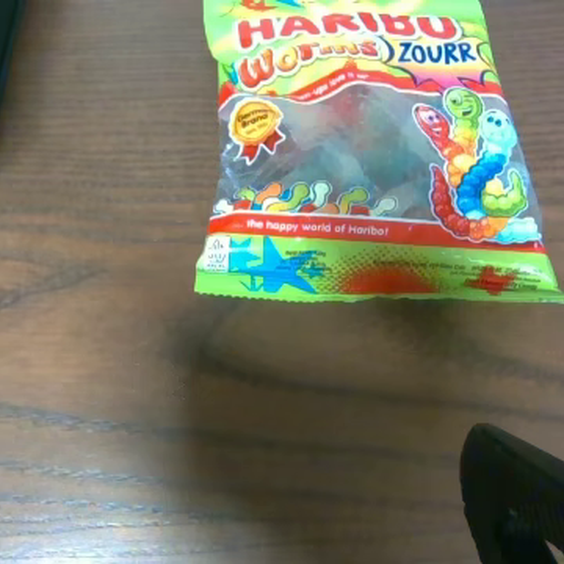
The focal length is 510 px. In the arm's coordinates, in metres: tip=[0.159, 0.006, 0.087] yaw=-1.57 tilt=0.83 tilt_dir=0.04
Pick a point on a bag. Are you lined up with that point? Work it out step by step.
Bag: pixel (375, 206)
Where the gripper would land if it went straight down: (218, 481)
Error right in the image ≈ 0.060 m
Error up in the image ≈ 0.098 m
Image right, in the arm's axes = (cos(yaw), sin(yaw)) = (cos(-1.57), sin(-1.57)) = (0.001, -1.000)
Image up, in the arm's axes = (-sin(yaw), cos(yaw)) = (1.000, 0.001)
Move = error right × image right + error up × image up = 0.060 × (0.001, -1.000) + 0.098 × (1.000, 0.001) = (0.098, -0.060) m
Target = tip + move = (0.159, 0.006) + (0.098, -0.060) = (0.257, -0.054) m
Length of the move = √(0.098² + (-0.060)²) = 0.115 m
Lined up (within 0.02 m)? 0.115 ≥ 0.02, so no
